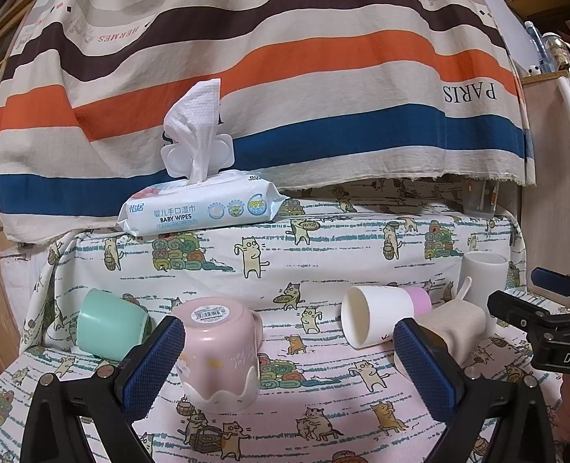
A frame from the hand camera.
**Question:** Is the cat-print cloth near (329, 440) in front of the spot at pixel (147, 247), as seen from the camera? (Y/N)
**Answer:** Y.

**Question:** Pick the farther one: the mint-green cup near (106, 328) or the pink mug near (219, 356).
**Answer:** mint-green cup

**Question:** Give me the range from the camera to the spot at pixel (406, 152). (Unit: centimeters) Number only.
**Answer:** 31.2

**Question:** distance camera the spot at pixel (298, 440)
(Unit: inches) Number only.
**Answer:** 5.8

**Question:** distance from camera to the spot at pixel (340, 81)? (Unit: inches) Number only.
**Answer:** 12.9

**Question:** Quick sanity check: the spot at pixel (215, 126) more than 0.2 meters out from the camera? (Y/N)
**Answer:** Y.

